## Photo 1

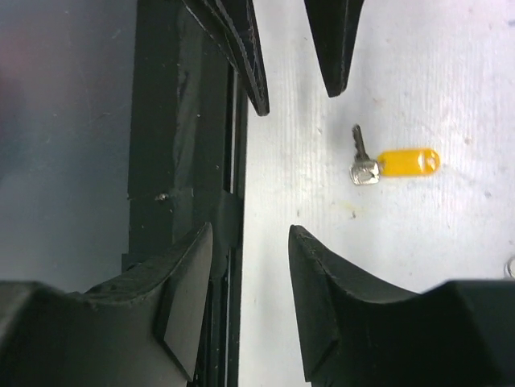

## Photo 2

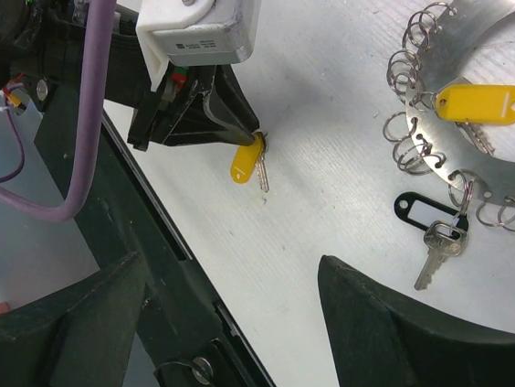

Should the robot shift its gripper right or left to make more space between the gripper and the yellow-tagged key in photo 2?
Left.

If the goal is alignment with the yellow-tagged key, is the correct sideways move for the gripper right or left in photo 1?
Right.

